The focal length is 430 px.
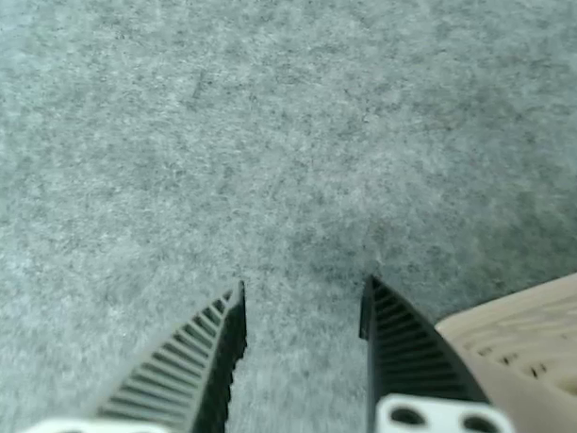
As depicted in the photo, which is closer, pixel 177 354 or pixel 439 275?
pixel 177 354

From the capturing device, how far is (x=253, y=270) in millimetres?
168

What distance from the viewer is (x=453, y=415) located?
2.84 inches

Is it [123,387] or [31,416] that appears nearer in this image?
[123,387]

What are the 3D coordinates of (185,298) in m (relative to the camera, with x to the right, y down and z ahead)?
(-0.040, 0.032, 0.168)

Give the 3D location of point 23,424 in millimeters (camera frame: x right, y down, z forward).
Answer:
(-106, 83, 170)

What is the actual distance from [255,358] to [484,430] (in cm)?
10.9

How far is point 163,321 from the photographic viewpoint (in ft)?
0.551

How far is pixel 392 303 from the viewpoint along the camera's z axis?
0.373 ft

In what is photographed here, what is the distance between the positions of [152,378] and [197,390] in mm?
11

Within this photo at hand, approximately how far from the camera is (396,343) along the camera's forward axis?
97mm

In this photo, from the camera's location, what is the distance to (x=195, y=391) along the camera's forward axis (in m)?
0.083

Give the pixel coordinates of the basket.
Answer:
(528, 341)

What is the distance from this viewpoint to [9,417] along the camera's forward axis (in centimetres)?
17.0

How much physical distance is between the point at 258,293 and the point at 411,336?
79mm

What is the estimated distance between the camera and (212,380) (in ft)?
0.292

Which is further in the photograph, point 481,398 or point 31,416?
point 31,416
